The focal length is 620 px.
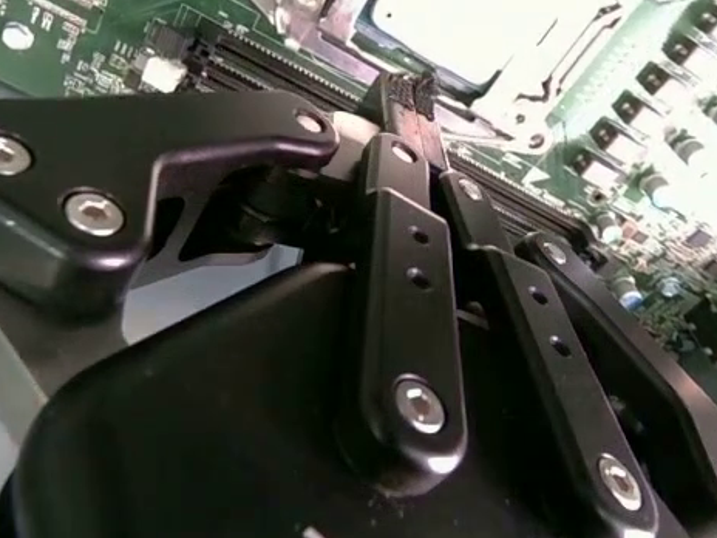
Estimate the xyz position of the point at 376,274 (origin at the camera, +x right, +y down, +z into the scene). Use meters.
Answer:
(0.002, 0.001, 0.087)

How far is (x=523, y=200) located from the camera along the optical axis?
7.84 inches

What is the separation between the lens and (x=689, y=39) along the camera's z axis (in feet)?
0.548

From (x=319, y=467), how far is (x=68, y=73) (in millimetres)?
153

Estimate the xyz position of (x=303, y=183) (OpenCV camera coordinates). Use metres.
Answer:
(-0.010, -0.016, 0.115)

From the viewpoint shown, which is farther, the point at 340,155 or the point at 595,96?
the point at 595,96

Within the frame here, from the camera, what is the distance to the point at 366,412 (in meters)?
0.067

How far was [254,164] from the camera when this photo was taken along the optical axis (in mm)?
106

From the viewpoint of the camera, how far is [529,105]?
6.91 inches

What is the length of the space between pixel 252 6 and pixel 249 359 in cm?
12.1

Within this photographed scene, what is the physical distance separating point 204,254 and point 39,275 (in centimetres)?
3.9

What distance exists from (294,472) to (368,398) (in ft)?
0.036

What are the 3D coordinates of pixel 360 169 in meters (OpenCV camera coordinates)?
(0.000, -0.020, 0.124)

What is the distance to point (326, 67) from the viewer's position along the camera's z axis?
17.1cm

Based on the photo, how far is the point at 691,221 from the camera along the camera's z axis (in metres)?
0.209

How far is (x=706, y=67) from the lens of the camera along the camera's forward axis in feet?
0.550

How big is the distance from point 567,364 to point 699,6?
129 mm

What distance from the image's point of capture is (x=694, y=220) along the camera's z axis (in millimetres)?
209

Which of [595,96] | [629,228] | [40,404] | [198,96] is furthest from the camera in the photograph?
[629,228]

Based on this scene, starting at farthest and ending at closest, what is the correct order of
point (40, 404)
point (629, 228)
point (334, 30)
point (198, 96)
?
point (629, 228)
point (334, 30)
point (198, 96)
point (40, 404)

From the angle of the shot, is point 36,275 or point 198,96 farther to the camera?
point 198,96

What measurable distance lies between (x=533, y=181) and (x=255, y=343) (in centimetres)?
14.5
